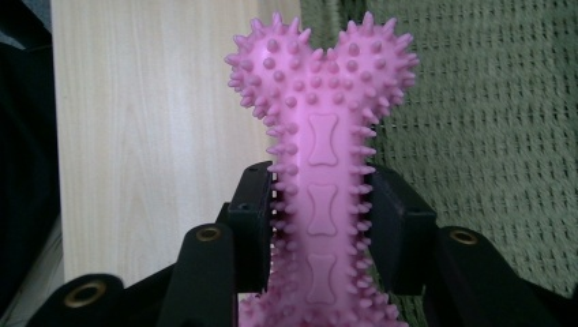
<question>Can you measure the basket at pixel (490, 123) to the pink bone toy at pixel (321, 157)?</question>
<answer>26.1 cm</answer>
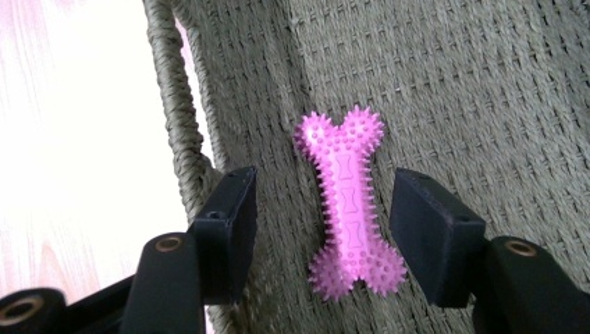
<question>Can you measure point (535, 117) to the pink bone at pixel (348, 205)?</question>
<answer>14.7 cm</answer>
